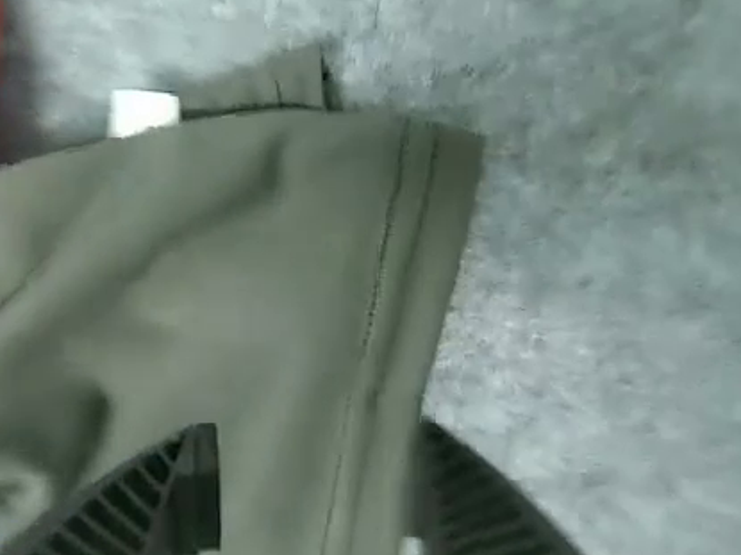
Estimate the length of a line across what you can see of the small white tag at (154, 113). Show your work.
Physical size: about 1.7 cm
Endpoints: (109, 113), (179, 113)
Size in the image = 179 - 109 = 70 px
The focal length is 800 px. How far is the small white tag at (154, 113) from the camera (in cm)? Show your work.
Distance from the camera = focal length * physical size / size in the image = 800 * 1.7 / 70 = 19.4 cm
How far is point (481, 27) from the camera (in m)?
0.19
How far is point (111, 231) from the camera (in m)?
0.18
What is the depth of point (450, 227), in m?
0.19
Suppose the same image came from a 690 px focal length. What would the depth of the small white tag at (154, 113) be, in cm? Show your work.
Distance from the camera = focal length * physical size / size in the image = 690 * 1.7 / 70 = 16.8 cm
